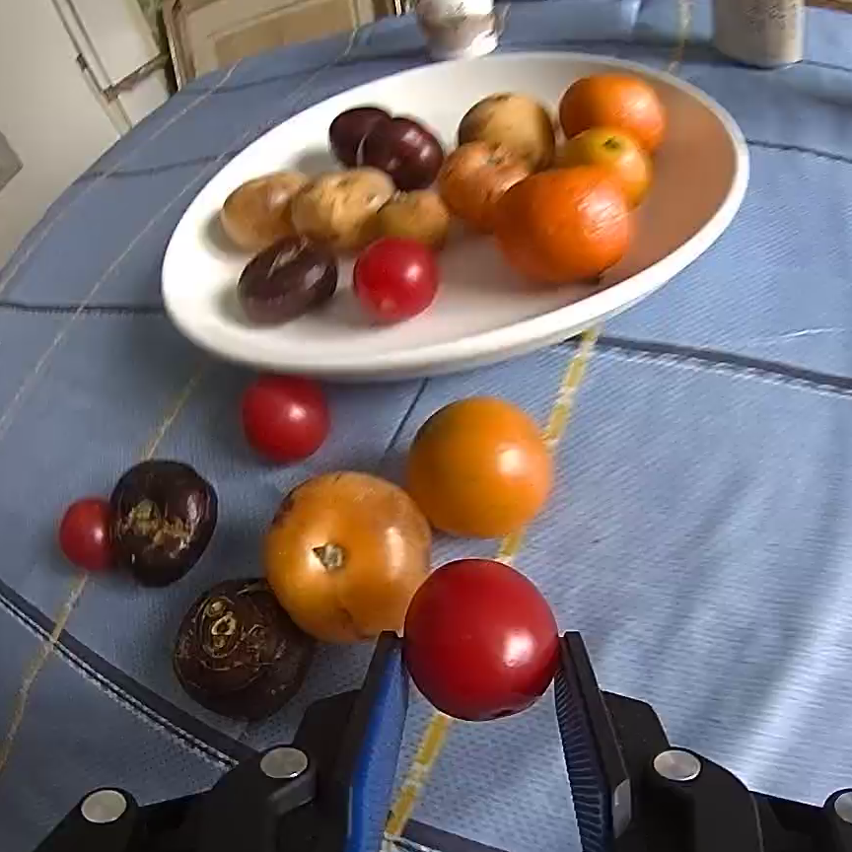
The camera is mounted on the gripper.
**Question:** Making a collage where they overlap and the real depth order is kept, which of the red tomato at (482, 639) or the paper cup goes behind?
**Answer:** The paper cup

**Question:** If a background remover erased everything farther away than the nearer of the red tomato at (482, 639) and the paper cup, would the red tomato at (482, 639) be erased?
**Answer:** No

**Question:** If the image is revealed gradually from the bottom up, which of the red tomato at (482, 639) or the paper cup appears first?
**Answer:** The red tomato

